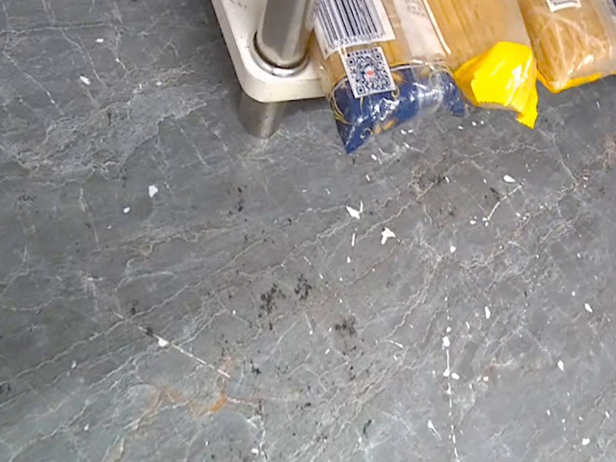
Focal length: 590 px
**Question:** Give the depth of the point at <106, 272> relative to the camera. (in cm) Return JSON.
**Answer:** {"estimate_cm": 32.4}

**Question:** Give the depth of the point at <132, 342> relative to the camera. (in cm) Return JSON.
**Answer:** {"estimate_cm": 31.4}

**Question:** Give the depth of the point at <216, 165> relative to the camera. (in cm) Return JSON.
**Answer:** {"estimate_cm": 36.0}

